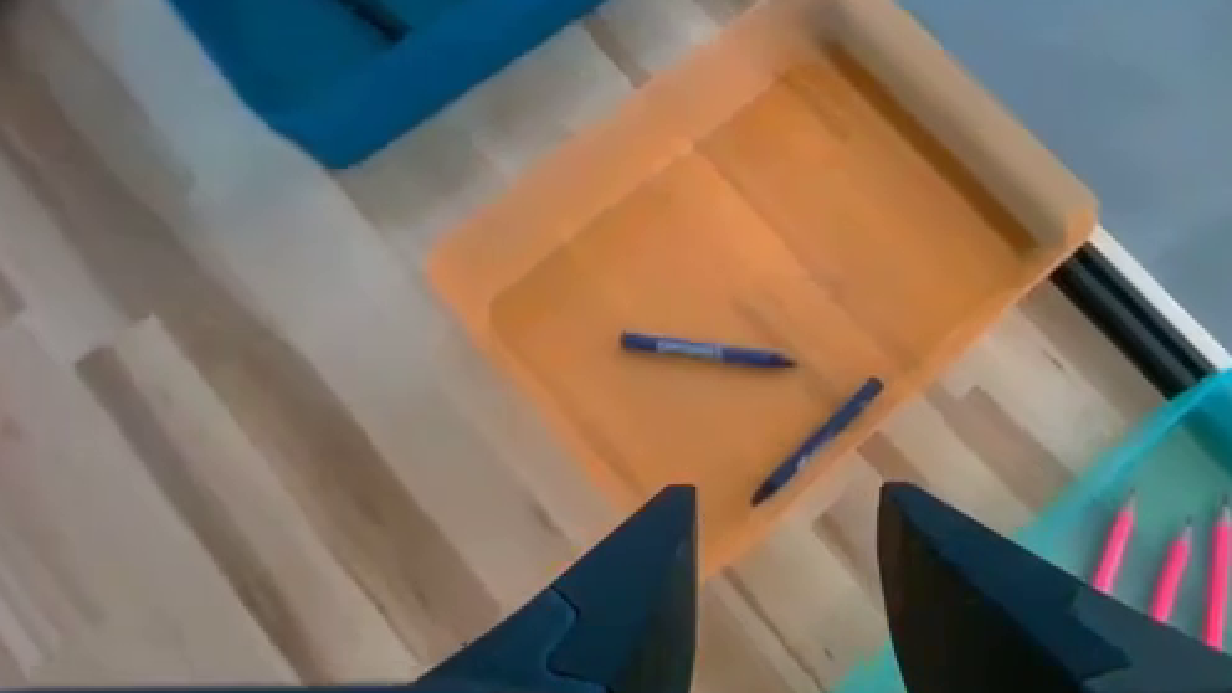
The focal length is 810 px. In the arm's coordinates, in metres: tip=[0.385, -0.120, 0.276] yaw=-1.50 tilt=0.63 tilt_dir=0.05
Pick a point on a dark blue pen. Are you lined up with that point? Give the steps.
Dark blue pen: at (786, 475)
Spot straight below the gripper: (735, 578)
Offset right in the image ≈ 0.024 m
Offset up in the image ≈ 0.048 m
Image right, in the arm's axes = (cos(yaw), sin(yaw)) = (cos(-1.50), sin(-1.50)) = (0.071, -0.997)
Image up, in the arm's axes = (-sin(yaw), cos(yaw)) = (0.997, 0.071)
Move = offset right · image right + offset up · image up = 0.024 · (0.071, -0.997) + 0.048 · (0.997, 0.071) = (0.050, -0.021) m
New position = tip + move = (0.385, -0.120) + (0.050, -0.021) = (0.435, -0.141) m
Distance to move = √(0.050² + (-0.021)²) = 0.054 m
Lined up (within 0.02 m)? 0.054 ≥ 0.02, so no
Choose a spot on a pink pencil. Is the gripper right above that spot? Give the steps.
Pink pencil: at (1166, 589)
Spot straight below the gripper: (735, 578)
Offset right in the image ≈ 0.209 m
Offset up in the image ≈ -0.005 m
Image right, in the arm's axes = (cos(yaw), sin(yaw)) = (cos(-1.50), sin(-1.50)) = (0.071, -0.997)
Image up, in the arm's axes = (-sin(yaw), cos(yaw)) = (0.997, 0.071)
Move = offset right · image right + offset up · image up = 0.209 · (0.071, -0.997) + (-0.005) · (0.997, 0.071) = (0.010, -0.209) m
New position = tip + move = (0.385, -0.120) + (0.010, -0.209) = (0.395, -0.329) m
Distance to move = √(0.010² + (-0.209)²) = 0.209 m
Lined up (within 0.02 m)? 0.209 ≥ 0.02, so no
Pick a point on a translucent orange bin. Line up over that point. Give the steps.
Translucent orange bin: at (813, 207)
Spot straight below the gripper: (735, 578)
Offset right in the image ≈ 0.041 m
Offset up in the image ≈ 0.193 m
Image right, in the arm's axes = (cos(yaw), sin(yaw)) = (cos(-1.50), sin(-1.50)) = (0.071, -0.997)
Image up, in the arm's axes = (-sin(yaw), cos(yaw)) = (0.997, 0.071)
Move = offset right · image right + offset up · image up = 0.041 · (0.071, -0.997) + 0.193 · (0.997, 0.071) = (0.195, -0.027) m
New position = tip + move = (0.385, -0.120) + (0.195, -0.027) = (0.580, -0.147) m
Distance to move = √(0.195² + (-0.027)²) = 0.197 m
Lined up before moving (within 0.02 m)? 0.197 ≥ 0.02, so no
